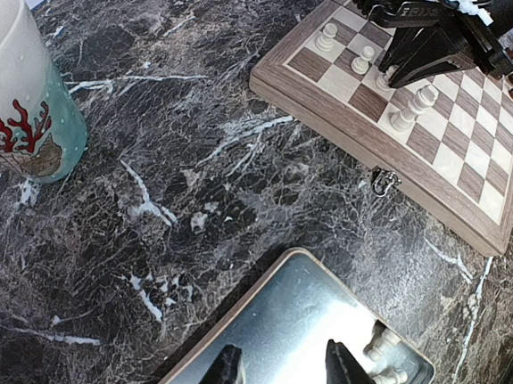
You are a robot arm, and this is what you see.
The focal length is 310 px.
Where does the metal latch sit, left or right, with respect to the gripper?
[1] right
[2] left
[1] right
Which direction and how far sideways to align the fingertips with the silver tray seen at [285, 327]?
Right 3 mm
How far forward until the jaws are level with the metal latch?
[1] 316 mm
[2] 175 mm
[2] 175 mm
